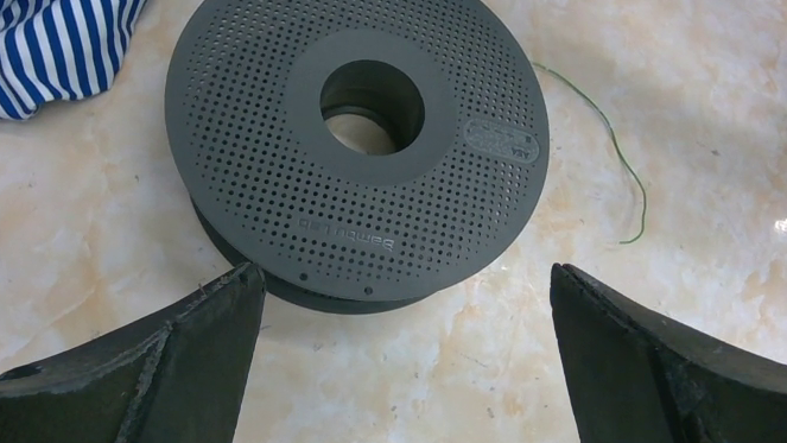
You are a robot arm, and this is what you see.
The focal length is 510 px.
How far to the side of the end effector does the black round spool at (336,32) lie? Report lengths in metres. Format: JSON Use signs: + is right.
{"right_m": -0.037}
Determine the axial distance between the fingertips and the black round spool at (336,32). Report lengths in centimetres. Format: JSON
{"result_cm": 16.6}
